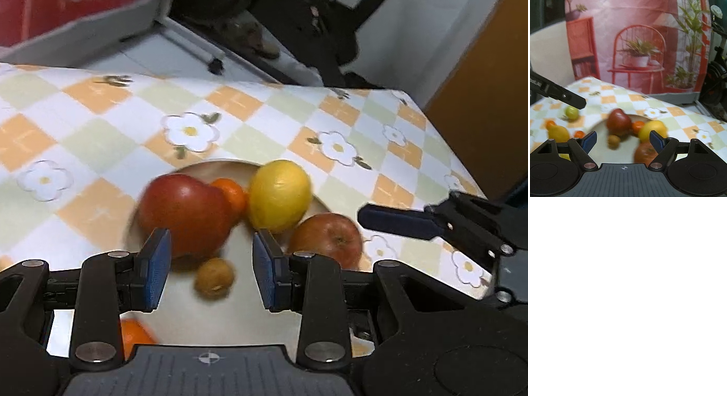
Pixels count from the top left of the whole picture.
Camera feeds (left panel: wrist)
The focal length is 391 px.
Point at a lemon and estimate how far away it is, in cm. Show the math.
Position in the image: (279, 194)
Endpoints: (279, 160), (279, 231)
Size in pixels = 231 - 160 = 71 px
Physical size ~ 5.8 cm
Depth = focal length * physical size / size in pixels = 391 * 5.8 / 71 = 31.9 cm
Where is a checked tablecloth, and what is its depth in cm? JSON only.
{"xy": [19, 136], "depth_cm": 32.7}
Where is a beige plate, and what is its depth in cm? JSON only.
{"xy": [244, 308], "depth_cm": 27.5}
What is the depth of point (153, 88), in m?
0.430
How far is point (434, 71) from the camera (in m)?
1.263
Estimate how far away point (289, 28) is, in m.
1.258
